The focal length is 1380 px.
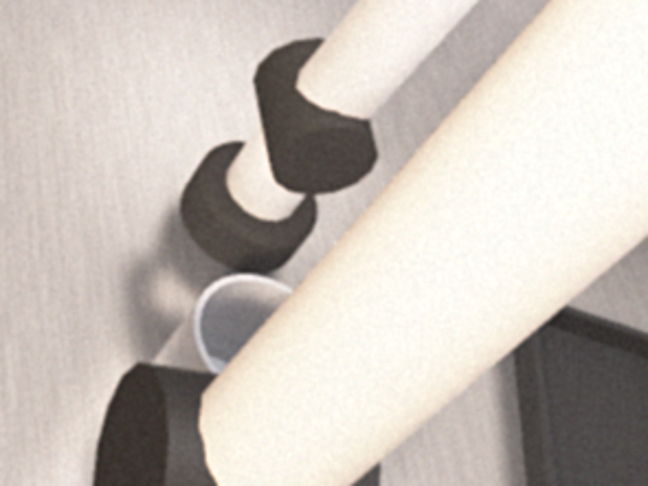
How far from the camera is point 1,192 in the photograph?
0.74 m

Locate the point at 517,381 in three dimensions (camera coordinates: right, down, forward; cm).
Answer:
(11.4, 8.2, 84.4)

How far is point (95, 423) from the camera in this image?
2.251 feet

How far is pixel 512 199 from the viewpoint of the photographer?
0.35m

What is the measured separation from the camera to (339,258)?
409 mm

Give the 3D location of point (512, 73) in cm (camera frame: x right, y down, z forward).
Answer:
(4.6, -4.1, 34.4)

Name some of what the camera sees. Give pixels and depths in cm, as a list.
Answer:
- tray (616,443): 85.1 cm

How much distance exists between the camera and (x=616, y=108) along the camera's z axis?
0.32m

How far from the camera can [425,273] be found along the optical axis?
1.236ft

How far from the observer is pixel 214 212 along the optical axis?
0.76m

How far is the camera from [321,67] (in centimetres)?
70.4
